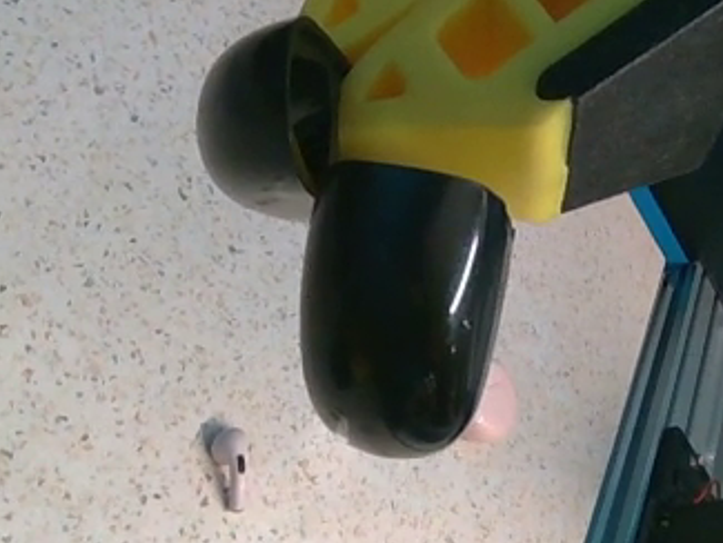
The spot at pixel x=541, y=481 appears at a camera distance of 20.2 inches.
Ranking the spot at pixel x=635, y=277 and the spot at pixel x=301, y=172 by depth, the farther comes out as the spot at pixel x=635, y=277.
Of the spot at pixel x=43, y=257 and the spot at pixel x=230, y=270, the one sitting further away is the spot at pixel x=230, y=270.
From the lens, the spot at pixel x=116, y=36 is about 15.1 inches away.
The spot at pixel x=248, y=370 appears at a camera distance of 15.0 inches.
